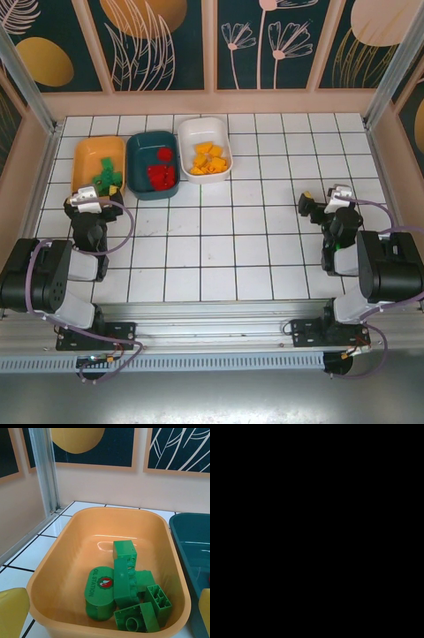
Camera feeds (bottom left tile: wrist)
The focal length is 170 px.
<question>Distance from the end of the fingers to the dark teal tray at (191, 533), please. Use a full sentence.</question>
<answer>The dark teal tray at (191, 533) sits 29.3 cm from the gripper's fingertips.</answer>
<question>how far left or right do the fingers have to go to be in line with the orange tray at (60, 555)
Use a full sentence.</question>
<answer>The arm's lateral step to align the jaws with the orange tray at (60, 555) is 7.4 cm left.</answer>
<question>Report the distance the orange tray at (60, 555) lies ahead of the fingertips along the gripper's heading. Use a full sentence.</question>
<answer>To be level with the orange tray at (60, 555), the gripper must still advance 13.6 cm.</answer>
